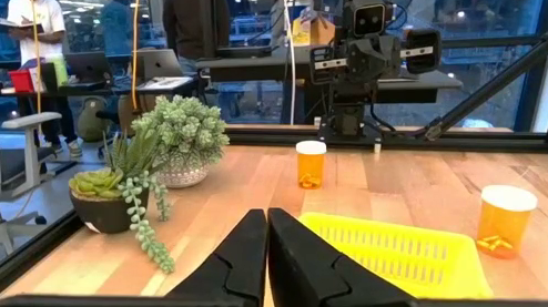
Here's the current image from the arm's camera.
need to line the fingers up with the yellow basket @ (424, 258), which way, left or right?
right
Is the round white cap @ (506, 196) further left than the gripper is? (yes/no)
no
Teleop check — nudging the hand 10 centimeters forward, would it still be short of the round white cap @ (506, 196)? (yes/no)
yes
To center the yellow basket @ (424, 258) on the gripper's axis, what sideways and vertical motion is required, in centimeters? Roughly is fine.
right by 17 centimeters / down by 15 centimeters
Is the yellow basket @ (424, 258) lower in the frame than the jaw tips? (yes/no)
yes
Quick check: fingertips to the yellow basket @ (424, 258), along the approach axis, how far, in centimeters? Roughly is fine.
19 centimeters
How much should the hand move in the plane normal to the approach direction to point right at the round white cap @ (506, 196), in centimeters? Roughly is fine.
right by 27 centimeters / down by 10 centimeters
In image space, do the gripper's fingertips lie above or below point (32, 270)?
above
